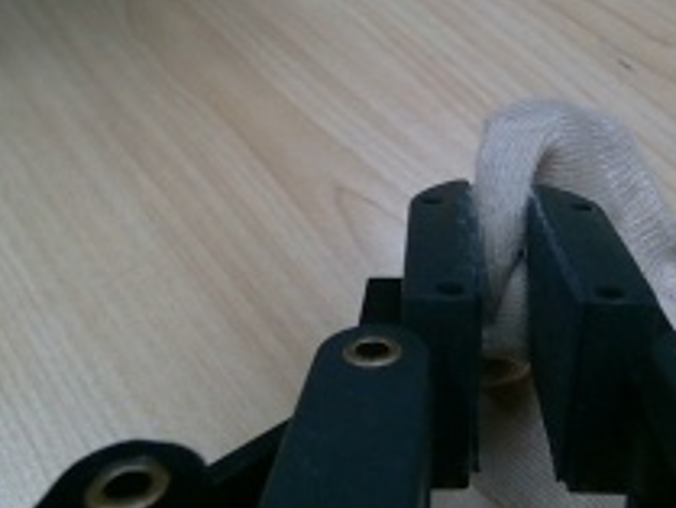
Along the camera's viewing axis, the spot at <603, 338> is 74 mm out.
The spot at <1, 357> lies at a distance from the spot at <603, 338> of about 147 mm.
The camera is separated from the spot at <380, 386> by 68 mm.
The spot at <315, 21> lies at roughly 243 mm from the camera.
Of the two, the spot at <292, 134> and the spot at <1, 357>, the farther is the spot at <292, 134>.
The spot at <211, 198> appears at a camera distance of 199 mm.
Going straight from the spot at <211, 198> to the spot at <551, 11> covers 137 mm.
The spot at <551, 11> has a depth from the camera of 240 mm.
